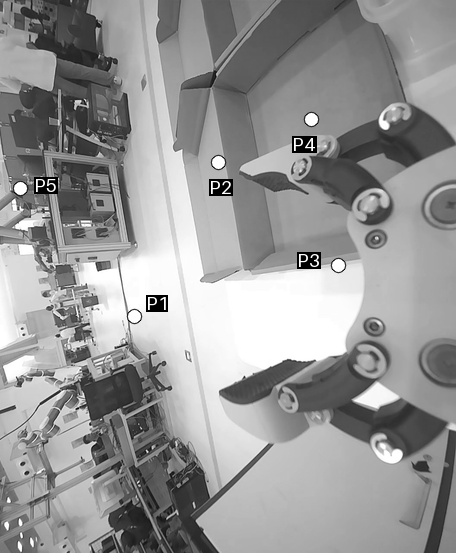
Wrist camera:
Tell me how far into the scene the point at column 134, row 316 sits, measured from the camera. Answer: 3.66 metres
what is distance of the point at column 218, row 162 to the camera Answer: 0.36 metres
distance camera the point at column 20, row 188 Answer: 2.52 metres
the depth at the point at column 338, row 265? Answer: 0.30 metres
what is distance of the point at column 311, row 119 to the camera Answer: 0.28 metres
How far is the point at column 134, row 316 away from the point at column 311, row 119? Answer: 3.93 metres
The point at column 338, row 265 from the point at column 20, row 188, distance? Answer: 3.90 metres
